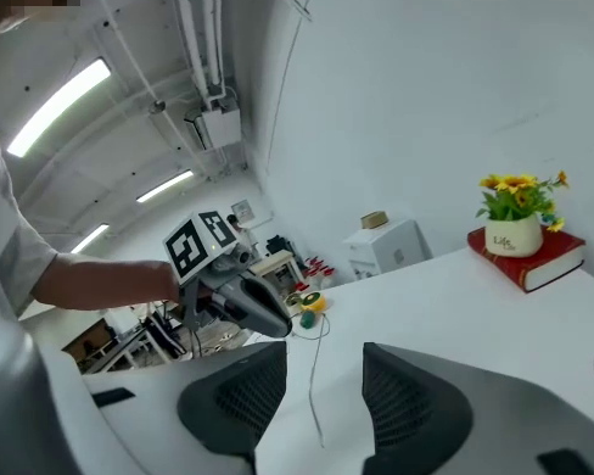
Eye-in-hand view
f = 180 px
Measured from the camera, point 208,143 is 296.2 cm away.
From where the picture was taken, point 323,106 is about 106.7 cm away.
The camera sees point 164,186 at a depth of 326.9 cm.
Comparing point 194,212 with point 365,268, the object at greater depth is point 365,268.
The estimated distance from point 323,106 to point 365,268 is 104.9 cm.
From the camera, point 209,177 is more distant than point 401,139 by 385.4 cm.
From point 164,186 to point 208,143 it is 125.6 cm.
